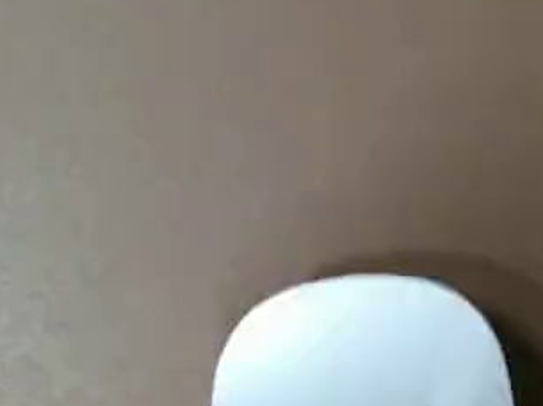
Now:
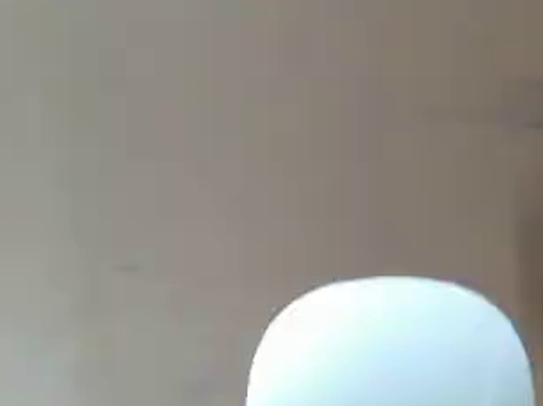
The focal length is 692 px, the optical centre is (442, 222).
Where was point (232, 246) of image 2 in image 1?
out of view
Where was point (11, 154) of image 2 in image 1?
out of view
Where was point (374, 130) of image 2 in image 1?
out of view
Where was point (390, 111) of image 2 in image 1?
out of view
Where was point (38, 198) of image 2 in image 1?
out of view
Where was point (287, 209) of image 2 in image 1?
out of view
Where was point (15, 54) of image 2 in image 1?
out of view
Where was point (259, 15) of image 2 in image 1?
out of view
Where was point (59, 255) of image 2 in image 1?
out of view
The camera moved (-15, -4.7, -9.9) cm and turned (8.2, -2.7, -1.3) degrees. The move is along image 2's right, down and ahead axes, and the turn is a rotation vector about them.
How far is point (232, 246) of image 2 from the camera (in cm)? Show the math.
Same point in image 1: out of view, so can't triangulate
Estimated depth ≈ 24.8 cm
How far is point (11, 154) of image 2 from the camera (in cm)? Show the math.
Same point in image 1: out of view, so can't triangulate
Estimated depth ≈ 25.1 cm
